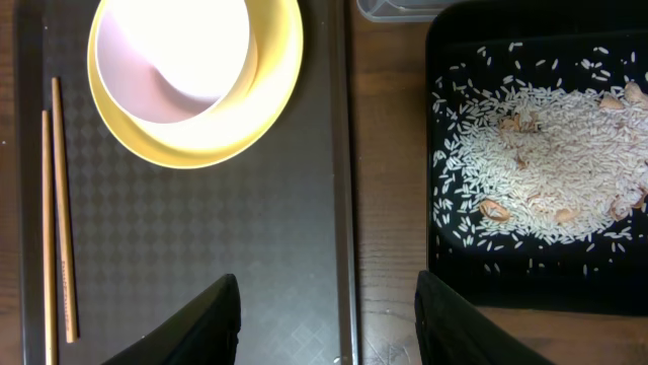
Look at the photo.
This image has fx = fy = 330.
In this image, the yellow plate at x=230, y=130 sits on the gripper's left.
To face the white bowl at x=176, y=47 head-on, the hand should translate 12 centimetres left and 6 centimetres up.
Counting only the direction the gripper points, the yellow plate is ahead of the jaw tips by 19 centimetres.
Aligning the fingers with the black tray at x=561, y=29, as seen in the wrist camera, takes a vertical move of 7 centimetres up.
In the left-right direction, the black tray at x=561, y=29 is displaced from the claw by 16 centimetres right.
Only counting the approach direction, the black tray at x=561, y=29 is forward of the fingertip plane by 17 centimetres.
